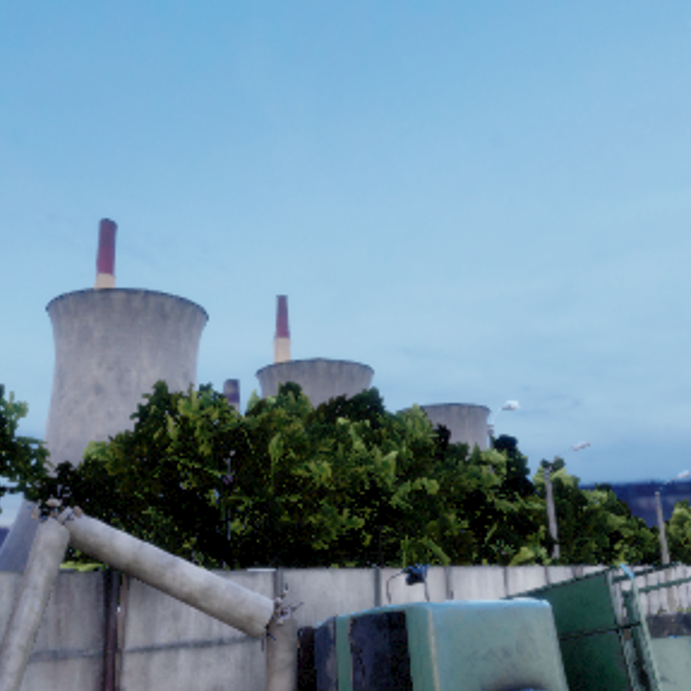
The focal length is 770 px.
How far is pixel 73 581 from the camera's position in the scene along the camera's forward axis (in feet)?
29.4

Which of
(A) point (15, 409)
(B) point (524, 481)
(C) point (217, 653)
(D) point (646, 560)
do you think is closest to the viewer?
(C) point (217, 653)

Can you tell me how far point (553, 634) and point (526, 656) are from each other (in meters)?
0.51

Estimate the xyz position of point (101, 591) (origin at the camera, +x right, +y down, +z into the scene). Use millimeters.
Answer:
(-3024, 3079, 9259)

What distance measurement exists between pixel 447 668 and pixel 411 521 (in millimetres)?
10133

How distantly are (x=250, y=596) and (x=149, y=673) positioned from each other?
1.56m

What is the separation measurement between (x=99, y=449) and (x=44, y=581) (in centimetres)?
817

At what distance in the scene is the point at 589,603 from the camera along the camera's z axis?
9.45 metres

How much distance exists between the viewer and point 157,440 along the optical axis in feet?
49.1

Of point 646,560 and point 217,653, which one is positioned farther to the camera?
point 646,560

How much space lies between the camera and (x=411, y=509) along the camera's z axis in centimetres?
1846

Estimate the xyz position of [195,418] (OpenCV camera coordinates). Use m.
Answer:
(-2.87, 1.46, 14.36)

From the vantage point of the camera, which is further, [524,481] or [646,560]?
[646,560]

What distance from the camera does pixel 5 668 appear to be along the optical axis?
25.4 feet

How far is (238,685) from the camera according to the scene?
10.6 meters

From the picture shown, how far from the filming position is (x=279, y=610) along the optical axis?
31.9 ft

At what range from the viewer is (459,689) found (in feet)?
26.7

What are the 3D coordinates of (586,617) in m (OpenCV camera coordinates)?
(2.93, 3.38, 9.46)

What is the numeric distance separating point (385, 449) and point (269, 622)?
9.29 meters

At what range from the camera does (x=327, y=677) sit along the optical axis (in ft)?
30.3

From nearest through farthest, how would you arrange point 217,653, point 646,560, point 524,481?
point 217,653 < point 524,481 < point 646,560

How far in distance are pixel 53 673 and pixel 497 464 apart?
18.9 meters
